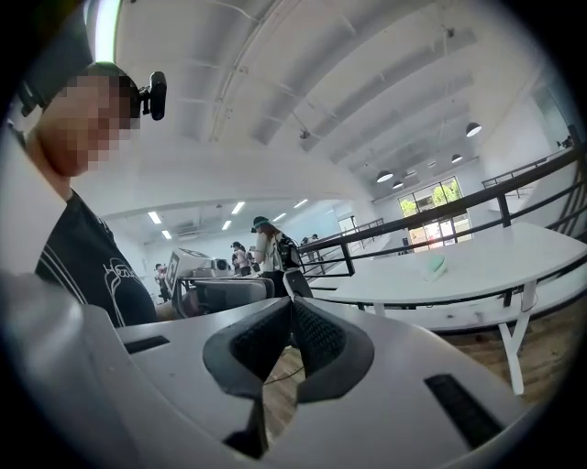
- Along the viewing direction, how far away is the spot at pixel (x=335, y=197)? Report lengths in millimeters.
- In this image, the depth of the spot at pixel (x=335, y=197) is roughly 5412mm.
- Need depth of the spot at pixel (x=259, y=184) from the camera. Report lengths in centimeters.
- From where the picture was taken, the spot at pixel (x=259, y=184) is about 327.7cm away.
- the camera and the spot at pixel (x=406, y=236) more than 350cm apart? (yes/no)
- yes
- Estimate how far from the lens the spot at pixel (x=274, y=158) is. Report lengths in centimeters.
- The range from the camera to the spot at pixel (x=274, y=158) is 369.1cm.
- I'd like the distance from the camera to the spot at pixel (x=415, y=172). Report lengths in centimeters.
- The z-distance from the camera to the spot at pixel (x=415, y=172) is 556.7cm.
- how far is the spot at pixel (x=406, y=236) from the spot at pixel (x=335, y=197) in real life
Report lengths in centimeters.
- The spot at pixel (x=335, y=197) and the spot at pixel (x=406, y=236) are 588.4cm apart.
